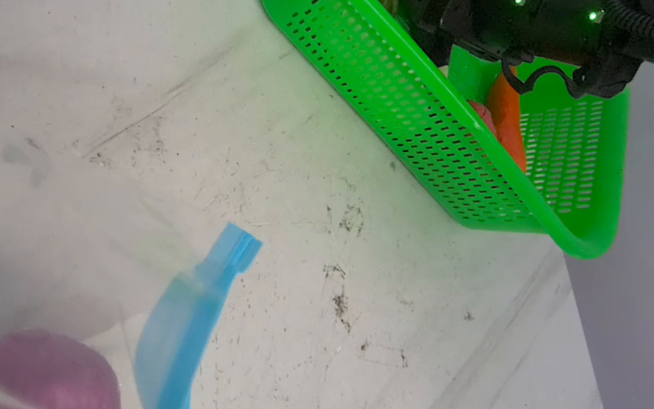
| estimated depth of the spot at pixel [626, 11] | 35.7 cm |
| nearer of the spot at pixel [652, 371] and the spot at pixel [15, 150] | The spot at pixel [15, 150] |
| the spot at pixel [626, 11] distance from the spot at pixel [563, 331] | 35.7 cm |
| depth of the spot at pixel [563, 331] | 62.4 cm |
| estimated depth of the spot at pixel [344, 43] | 39.6 cm |
